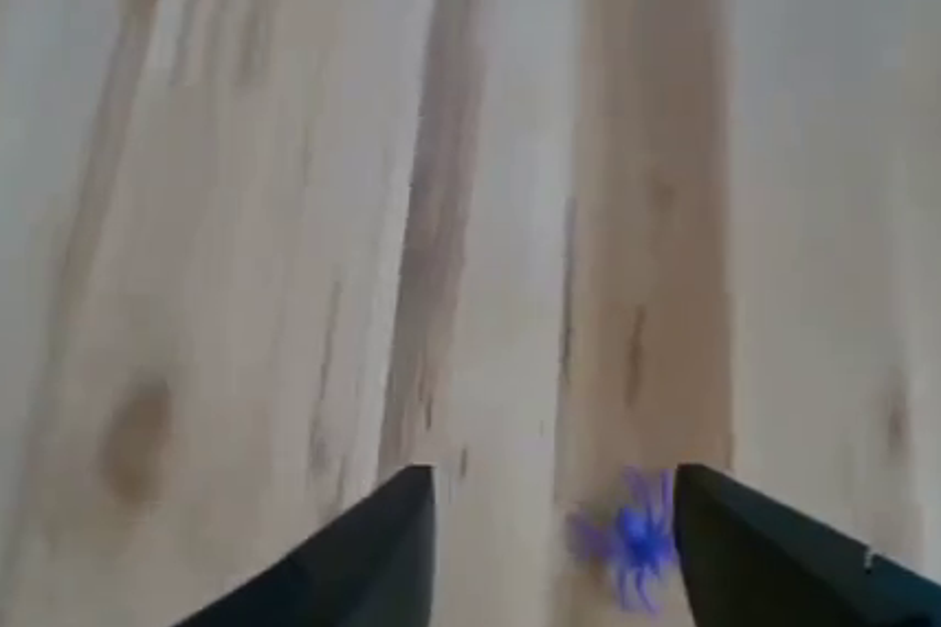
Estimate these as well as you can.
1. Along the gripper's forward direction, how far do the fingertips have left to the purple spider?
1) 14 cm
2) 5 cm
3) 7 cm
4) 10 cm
2
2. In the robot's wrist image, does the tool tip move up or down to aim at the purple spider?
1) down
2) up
1
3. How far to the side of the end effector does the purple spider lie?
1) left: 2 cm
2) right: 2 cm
2
